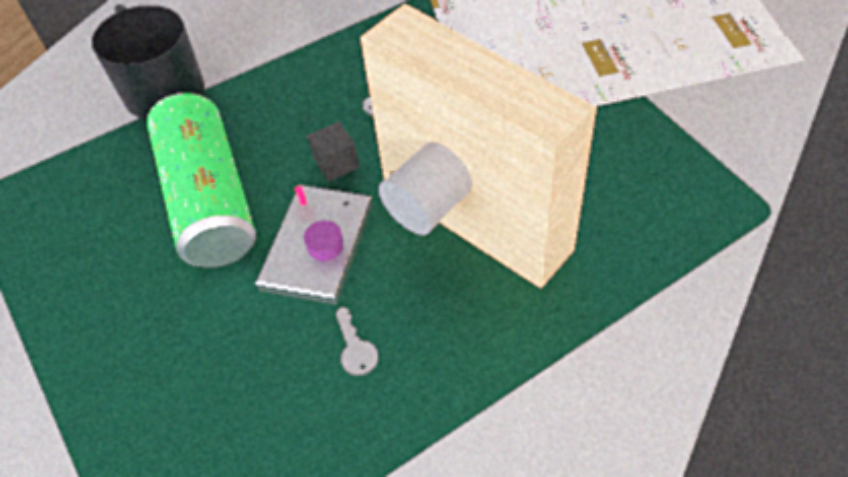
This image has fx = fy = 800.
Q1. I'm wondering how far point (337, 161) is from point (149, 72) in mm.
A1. 163 millimeters

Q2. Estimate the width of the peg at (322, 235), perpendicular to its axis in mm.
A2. 27 millimeters

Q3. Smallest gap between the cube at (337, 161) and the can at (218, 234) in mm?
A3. 58 millimeters

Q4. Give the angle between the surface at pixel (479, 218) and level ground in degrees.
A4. 90°

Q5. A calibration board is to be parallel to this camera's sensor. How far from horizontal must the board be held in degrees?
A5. 35°

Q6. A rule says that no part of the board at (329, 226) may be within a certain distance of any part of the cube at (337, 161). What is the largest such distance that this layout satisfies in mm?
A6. 16 millimeters

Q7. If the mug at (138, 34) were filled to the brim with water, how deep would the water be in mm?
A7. 59 millimeters

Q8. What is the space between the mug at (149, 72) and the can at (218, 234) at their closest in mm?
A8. 30 millimeters

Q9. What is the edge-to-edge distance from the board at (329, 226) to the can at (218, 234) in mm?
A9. 13 millimeters

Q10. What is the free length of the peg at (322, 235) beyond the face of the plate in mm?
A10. 12 millimeters

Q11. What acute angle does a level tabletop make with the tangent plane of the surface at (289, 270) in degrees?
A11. 0°

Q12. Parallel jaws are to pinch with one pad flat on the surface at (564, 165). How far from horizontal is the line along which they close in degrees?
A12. 0°

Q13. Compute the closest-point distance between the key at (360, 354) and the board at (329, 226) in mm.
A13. 6 millimeters

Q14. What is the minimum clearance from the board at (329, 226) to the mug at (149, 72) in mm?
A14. 138 millimeters

